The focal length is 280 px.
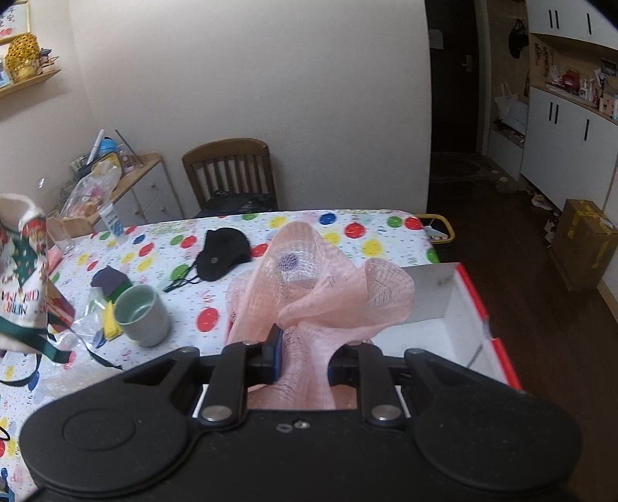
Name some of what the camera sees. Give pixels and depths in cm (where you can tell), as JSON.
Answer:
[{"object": "grey-green mug", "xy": [141, 315]}, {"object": "pink mesh bath pouf", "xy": [321, 286]}, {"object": "black face mask", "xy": [224, 251], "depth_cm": 54.1}, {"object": "table", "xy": [348, 224], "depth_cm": 58.9}, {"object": "cardboard box", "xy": [583, 239]}, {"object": "wooden chair", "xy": [230, 170], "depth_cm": 127.4}]

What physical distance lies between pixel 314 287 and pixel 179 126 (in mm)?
1326

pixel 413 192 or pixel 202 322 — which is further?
pixel 413 192

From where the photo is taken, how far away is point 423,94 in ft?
3.26

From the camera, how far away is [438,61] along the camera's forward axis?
1.96 meters

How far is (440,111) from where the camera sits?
2.28 metres

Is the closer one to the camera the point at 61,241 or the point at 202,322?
the point at 202,322

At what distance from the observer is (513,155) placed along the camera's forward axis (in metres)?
1.90

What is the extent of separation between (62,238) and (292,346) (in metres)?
1.01

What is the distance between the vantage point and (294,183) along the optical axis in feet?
4.32

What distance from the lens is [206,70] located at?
972 mm

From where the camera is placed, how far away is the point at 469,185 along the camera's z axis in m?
2.09

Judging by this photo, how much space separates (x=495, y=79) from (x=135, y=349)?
3.18m

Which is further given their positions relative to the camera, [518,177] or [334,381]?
[518,177]

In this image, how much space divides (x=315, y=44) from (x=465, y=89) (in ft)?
6.96

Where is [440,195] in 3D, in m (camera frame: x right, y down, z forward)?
(1.061, -0.525, 2.010)

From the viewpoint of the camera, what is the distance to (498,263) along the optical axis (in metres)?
1.39

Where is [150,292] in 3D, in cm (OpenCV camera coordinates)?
(-24.7, 4.6, 41.9)
